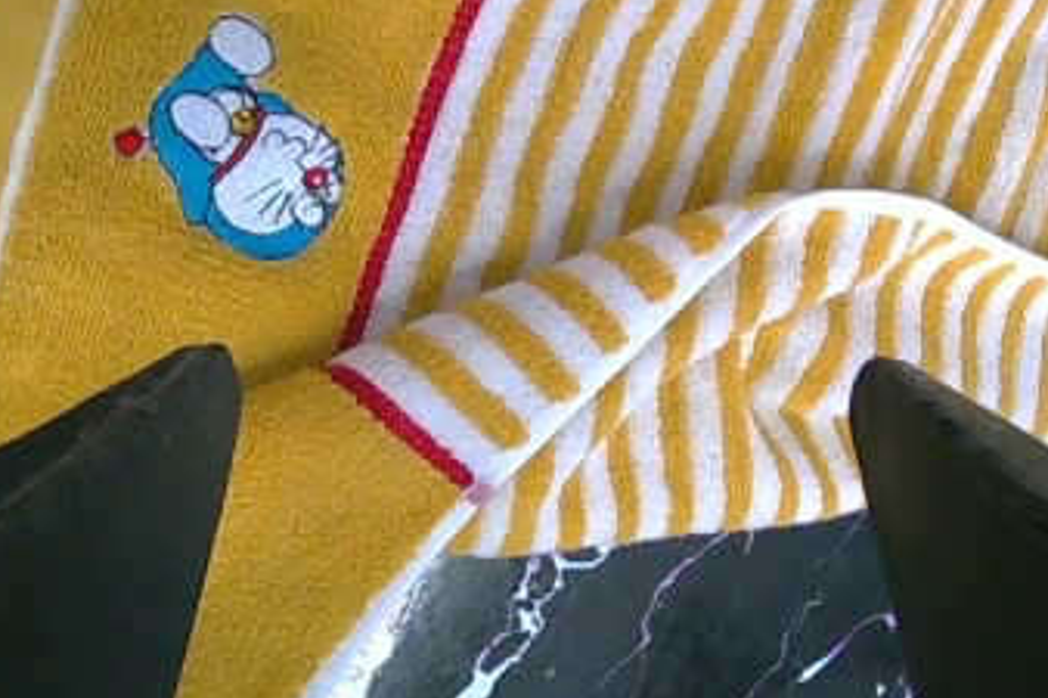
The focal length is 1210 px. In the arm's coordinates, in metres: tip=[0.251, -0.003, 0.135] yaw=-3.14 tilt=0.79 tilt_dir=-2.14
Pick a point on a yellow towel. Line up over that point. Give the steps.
Yellow towel: pixel (559, 17)
Where the gripper would land: (267, 194)
Error right in the image ≈ 0.068 m
Error up in the image ≈ 0.036 m
Image right, in the arm's axes = (cos(yaw), sin(yaw)) = (cos(-3.14), sin(-3.14)) = (-1.000, -0.002)
Image up, in the arm's axes = (-sin(yaw), cos(yaw)) = (0.002, -1.000)
Move = error right * image right + error up * image up = 0.068 * (-1.000, -0.002) + 0.036 * (0.002, -1.000) = (-0.068, -0.036) m
New position = tip + move = (0.251, -0.003) + (-0.068, -0.036) = (0.183, -0.039) m
Distance to move = sqrt((-0.068)^2 + (-0.036)^2) = 0.077 m
Already lined up (within 0.02 m)? 0.077 >= 0.02, so no
